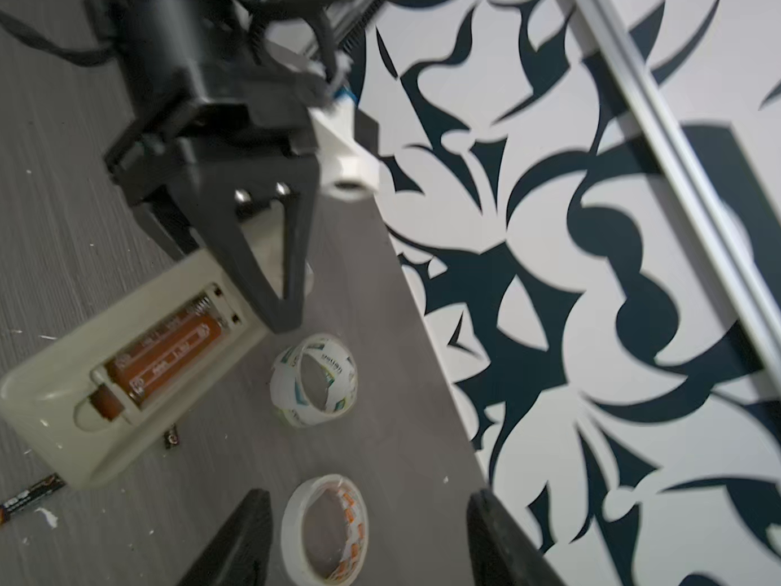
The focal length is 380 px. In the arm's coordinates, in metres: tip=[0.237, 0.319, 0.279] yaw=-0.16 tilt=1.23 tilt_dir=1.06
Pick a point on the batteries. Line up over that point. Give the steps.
Batteries: at (20, 505)
Going straight down, the gripper lands at: (81, 557)
Offset right in the picture ≈ -0.043 m
Offset up in the picture ≈ 0.024 m
Picture right, in the arm's axes = (cos(yaw), sin(yaw)) = (cos(-0.16), sin(-0.16)) = (0.987, -0.159)
Picture up, in the arm's axes = (-sin(yaw), cos(yaw)) = (0.159, 0.987)
Move = offset right × picture right + offset up × picture up = -0.043 × (0.987, -0.159) + 0.024 × (0.159, 0.987) = (-0.039, 0.031) m
New position = tip + move = (0.237, 0.319) + (-0.039, 0.031) = (0.198, 0.350) m
Distance to move = √((-0.039)² + 0.031²) = 0.050 m
Already lined up (within 0.02 m)? 0.050 ≥ 0.02, so no
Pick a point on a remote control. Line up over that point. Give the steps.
Remote control: at (53, 418)
Going straight down, the gripper lands at: (81, 557)
Offset right in the picture ≈ -0.061 m
Offset up in the picture ≈ 0.028 m
Picture right, in the arm's axes = (cos(yaw), sin(yaw)) = (cos(-0.16), sin(-0.16)) = (0.987, -0.159)
Picture up, in the arm's axes = (-sin(yaw), cos(yaw)) = (0.159, 0.987)
Move = offset right × picture right + offset up × picture up = -0.061 × (0.987, -0.159) + 0.028 × (0.159, 0.987) = (-0.056, 0.037) m
New position = tip + move = (0.237, 0.319) + (-0.056, 0.037) = (0.181, 0.356) m
Distance to move = √((-0.056)² + 0.037²) = 0.067 m
Already lined up (within 0.02 m)? 0.067 ≥ 0.02, so no
